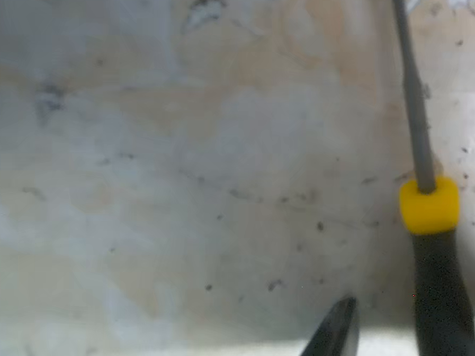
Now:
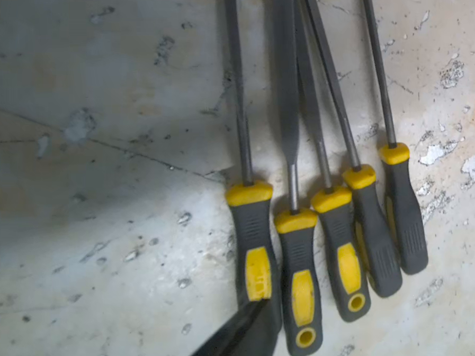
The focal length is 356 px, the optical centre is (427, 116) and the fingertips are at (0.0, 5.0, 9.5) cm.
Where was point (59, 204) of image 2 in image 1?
[401, 92]
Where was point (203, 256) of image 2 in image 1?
out of view
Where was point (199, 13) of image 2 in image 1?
out of view
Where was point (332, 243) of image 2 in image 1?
out of view
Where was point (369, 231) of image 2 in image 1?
out of view
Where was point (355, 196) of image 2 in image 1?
out of view
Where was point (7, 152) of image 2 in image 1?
out of view
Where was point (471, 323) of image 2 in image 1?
out of view
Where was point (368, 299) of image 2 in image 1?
out of view
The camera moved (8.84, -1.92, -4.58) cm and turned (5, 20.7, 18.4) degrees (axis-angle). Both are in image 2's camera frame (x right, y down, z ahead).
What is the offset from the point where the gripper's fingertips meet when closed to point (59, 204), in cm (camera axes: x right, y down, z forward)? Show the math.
Same point in image 1: (401, 92)
Lens distortion: small
With the camera's turn undone = (401, 92) rotated by (-5, -20.7, -18.4) degrees = (262, 155)
Shift in x = 262 - 59 = 203 px
Pixels from centre = 262 - 427 = -165 px
Depth = (focal length * move right - pixels from centre * move ahead) / shift = (356 * 8.84 - (-165) * (-4.58)) / 203 = (3147.04 - 755.7) / 203 = 2391.34 / 203 = 11.8 cm
Right of the camera: about -12.2 cm
Down from the camera: about 2.7 cm
From the fingertips = (right, down, depth) - fingertips = (-12.2, 2.7, 11.8) - (0.0, 5.0, 9.5) = (-12.2, -2.3, 2.3) cm
Would closing now pinch that exact spot? no
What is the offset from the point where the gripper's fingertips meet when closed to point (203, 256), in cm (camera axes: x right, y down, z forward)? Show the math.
Same point in image 1: out of view, so can't triangulate
Depth by eye: about 14.1 cm
Right of the camera: about -8.8 cm
Down from the camera: about 5.2 cm
From the fingertips = (right, down, depth) - fingertips = (-8.8, 5.2, 14.1) - (0.0, 5.0, 9.5) = (-8.8, 0.2, 4.6) cm
Would closing now pinch that exact spot? no
